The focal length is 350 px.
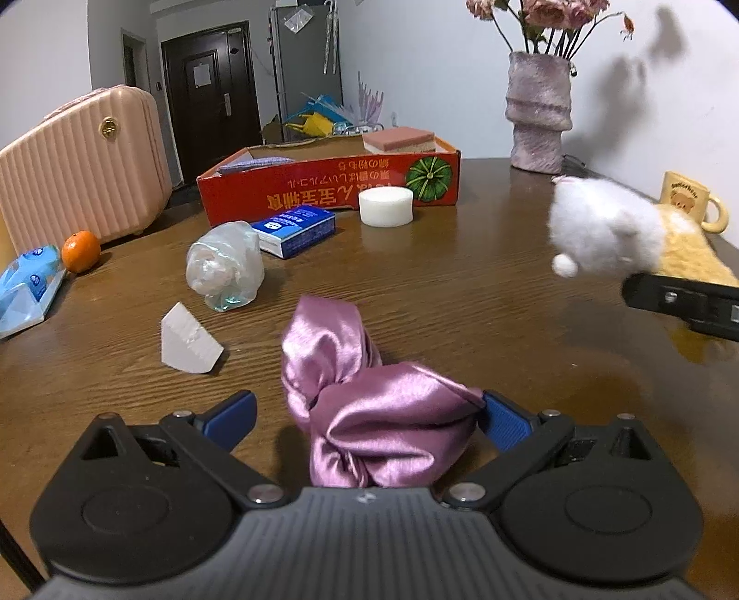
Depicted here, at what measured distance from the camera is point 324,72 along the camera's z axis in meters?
2.466

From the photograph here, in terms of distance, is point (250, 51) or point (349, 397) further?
point (250, 51)

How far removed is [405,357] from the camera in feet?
0.684

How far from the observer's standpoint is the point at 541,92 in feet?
1.563

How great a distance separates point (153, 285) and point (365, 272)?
8.69 inches

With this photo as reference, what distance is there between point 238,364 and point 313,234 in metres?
0.173

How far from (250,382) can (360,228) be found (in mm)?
226

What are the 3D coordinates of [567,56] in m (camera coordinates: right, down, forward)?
(0.377, -0.474, 0.437)

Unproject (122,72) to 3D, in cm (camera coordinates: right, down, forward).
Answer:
(-223.8, -215.0, 196.7)

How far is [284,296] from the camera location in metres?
0.273

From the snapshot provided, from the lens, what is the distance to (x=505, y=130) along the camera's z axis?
3.095ft

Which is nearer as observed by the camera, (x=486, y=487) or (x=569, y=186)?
(x=486, y=487)

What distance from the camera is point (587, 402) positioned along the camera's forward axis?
16.5cm

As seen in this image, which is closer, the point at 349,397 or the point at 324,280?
the point at 349,397

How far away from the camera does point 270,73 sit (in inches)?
143.72

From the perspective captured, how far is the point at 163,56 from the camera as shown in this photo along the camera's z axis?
298.7cm

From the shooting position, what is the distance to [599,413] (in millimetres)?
158

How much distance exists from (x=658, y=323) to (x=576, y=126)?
27.22 inches

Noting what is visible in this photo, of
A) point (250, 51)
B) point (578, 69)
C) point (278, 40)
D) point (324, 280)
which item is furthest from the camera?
point (250, 51)

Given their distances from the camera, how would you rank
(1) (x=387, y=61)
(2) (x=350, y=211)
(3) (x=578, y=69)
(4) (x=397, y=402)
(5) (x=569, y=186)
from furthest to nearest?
(1) (x=387, y=61)
(3) (x=578, y=69)
(2) (x=350, y=211)
(5) (x=569, y=186)
(4) (x=397, y=402)

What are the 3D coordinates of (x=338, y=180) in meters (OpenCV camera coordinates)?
(-0.035, -0.152, 0.392)

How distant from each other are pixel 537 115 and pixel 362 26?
79.84 inches

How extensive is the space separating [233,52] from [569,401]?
4978 mm
